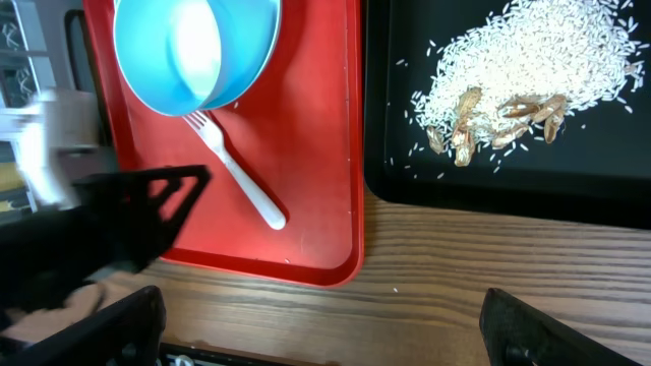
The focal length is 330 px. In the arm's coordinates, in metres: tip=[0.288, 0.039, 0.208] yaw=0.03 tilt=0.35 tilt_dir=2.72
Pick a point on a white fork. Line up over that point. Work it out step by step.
White fork: at (199, 122)
Spot straight below the gripper: (400, 158)
Offset right in the picture ≈ -0.209 m
Offset up in the picture ≈ 0.024 m
Picture right, in the arm's axes = (cos(yaw), sin(yaw)) = (cos(0.03), sin(0.03)) = (1.000, 0.030)
Picture up, in the arm's axes = (-sin(yaw), cos(yaw)) = (-0.030, 1.000)
Move = offset right * picture right + offset up * picture up = -0.209 * (1.000, 0.030) + 0.024 * (-0.030, 1.000) = (-0.210, 0.018) m
Goal = tip + move = (0.288, 0.039) + (-0.210, 0.018) = (0.078, 0.057) m
Distance to move = sqrt((-0.210)^2 + 0.018^2) = 0.211 m
Already lined up (within 0.02 m)? 0.211 >= 0.02, so no
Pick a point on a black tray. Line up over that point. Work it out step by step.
Black tray: at (580, 179)
Spot straight below the gripper: (400, 158)
Offset right in the picture ≈ 0.137 m
Offset up in the picture ≈ -0.006 m
Picture right, in the arm's axes = (cos(yaw), sin(yaw)) = (cos(0.03), sin(0.03)) = (1.000, 0.030)
Picture up, in the arm's axes = (-sin(yaw), cos(yaw)) = (-0.030, 1.000)
Move = offset right * picture right + offset up * picture up = 0.137 * (1.000, 0.030) + (-0.006) * (-0.030, 1.000) = (0.137, -0.002) m
Goal = tip + move = (0.288, 0.039) + (0.137, -0.002) = (0.425, 0.037) m
Distance to move = sqrt(0.137^2 + (-0.002)^2) = 0.137 m
Already lined up (within 0.02 m)? 0.137 >= 0.02, so no
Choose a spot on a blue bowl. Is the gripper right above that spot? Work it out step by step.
Blue bowl: at (195, 45)
Spot straight below the gripper: (400, 158)
Offset right in the picture ≈ -0.207 m
Offset up in the picture ≈ 0.101 m
Picture right, in the arm's axes = (cos(yaw), sin(yaw)) = (cos(0.03), sin(0.03)) = (1.000, 0.030)
Picture up, in the arm's axes = (-sin(yaw), cos(yaw)) = (-0.030, 1.000)
Move = offset right * picture right + offset up * picture up = -0.207 * (1.000, 0.030) + 0.101 * (-0.030, 1.000) = (-0.210, 0.095) m
Goal = tip + move = (0.288, 0.039) + (-0.210, 0.095) = (0.078, 0.134) m
Distance to move = sqrt((-0.210)^2 + 0.095^2) = 0.230 m
Lined up (within 0.02 m)? 0.230 >= 0.02, so no
